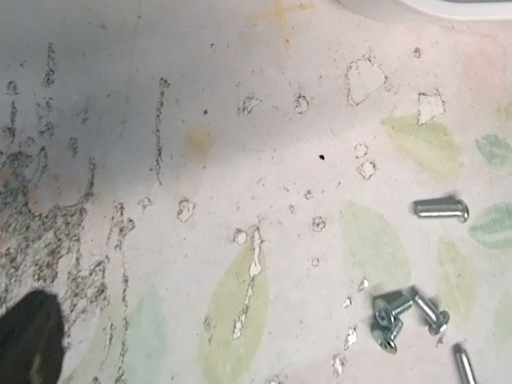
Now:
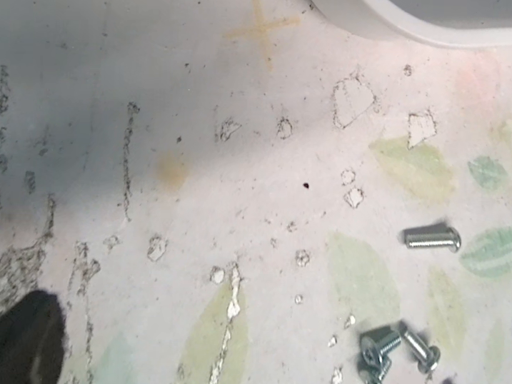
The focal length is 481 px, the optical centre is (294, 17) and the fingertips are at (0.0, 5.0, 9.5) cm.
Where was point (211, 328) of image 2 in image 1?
[234, 285]
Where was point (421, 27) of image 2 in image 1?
[434, 4]
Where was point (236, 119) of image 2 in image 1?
[257, 95]
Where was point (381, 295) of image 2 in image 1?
[393, 262]
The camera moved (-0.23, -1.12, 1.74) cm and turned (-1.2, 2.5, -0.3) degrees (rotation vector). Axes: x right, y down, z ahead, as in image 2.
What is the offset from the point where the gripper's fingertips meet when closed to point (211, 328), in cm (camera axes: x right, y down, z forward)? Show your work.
Same point in image 1: (234, 285)
Lens distortion: small
Without the rotation = (234, 285) rotated by (1.2, -2.5, 0.3) degrees = (212, 273)
Shift in y = 273 - 328 = -55 px
Pixels from centre = 273 - 17 = 256 px
Depth = (focal length * move down - pixels from centre * move ahead) / shift = (481 * (-1.12) - 256 * 1.74) / (-55) = (-538.72 - 445.44) / (-55) = -984.16 / (-55) = 17.9 cm
Right of the camera ≈ -3.1 cm
Down from the camera ≈ 10.8 cm
Offset = (right, down, depth) - fingertips = (-3.1, 10.8, 17.9) - (0.0, 5.0, 9.5) = (-3.1, 5.8, 8.4) cm
Would the fingertips close on that exact spot? no
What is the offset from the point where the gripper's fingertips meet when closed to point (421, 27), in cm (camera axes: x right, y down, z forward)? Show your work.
Same point in image 1: (434, 4)
Lens distortion: small
Without the rotation = (434, 4) rotated by (1.2, -2.5, 0.3) degrees = (412, -5)
Shift in y = -5 - 27 = -32 px
Pixels from centre = -5 - 17 = -22 px
Depth = (focal length * move down - pixels from centre * move ahead) / shift = (481 * (-1.12) - (-22) * 1.74) / (-32) = (-538.72 - (-38.28)) / (-32) = -500.44 / (-32) = 15.6 cm
Right of the camera = (x - centre x) * depth / focal length = (421 - 294) * 15.6 / 481 = 4.1 cm
Down from the camera = (y - centre y) * depth / focal length = (27 - 17) * 15.6 / 481 = 0.3 cm
Offset = (right, down, depth) - fingertips = (4.1, 0.3, 15.6) - (0.0, 5.0, 9.5) = (4.1, -4.7, 6.1) cm
Would the fingertips close on that exact spot? no
